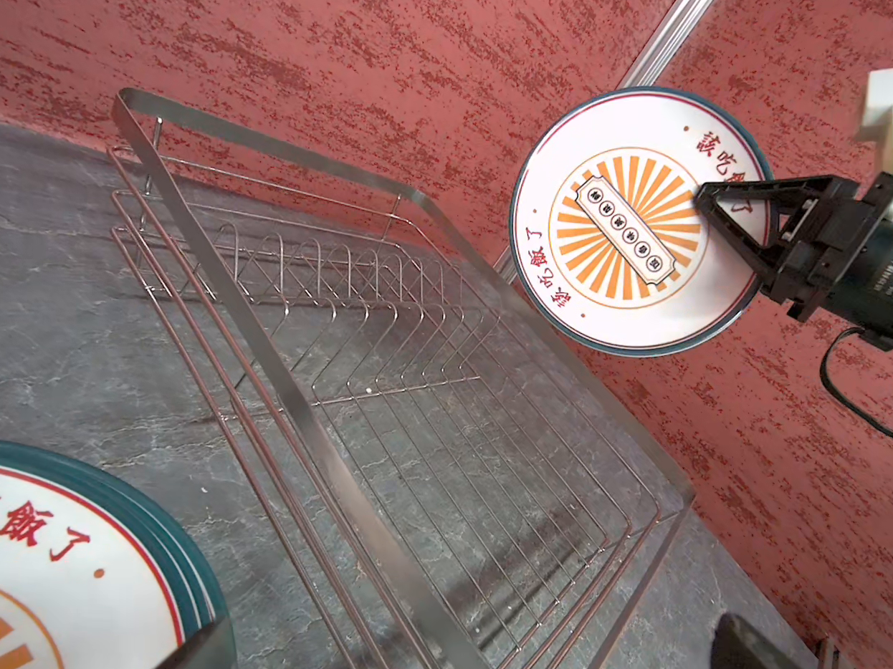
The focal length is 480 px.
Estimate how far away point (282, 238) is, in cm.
52.1
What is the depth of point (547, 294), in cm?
34.9
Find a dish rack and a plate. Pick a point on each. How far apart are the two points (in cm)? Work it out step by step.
Dish rack: pixel (470, 495), depth: about 40.7 cm
Plate: pixel (628, 271), depth: about 34.7 cm
Gap across the image: about 20.0 cm
Depth gap = 40.7 - 34.7 = 6.0 cm
Distance = sqrt(gap across the image^2 + depth gap^2) = sqrt(20.0^2 + 6.0^2) = 20.9 cm
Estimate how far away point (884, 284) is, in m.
0.268
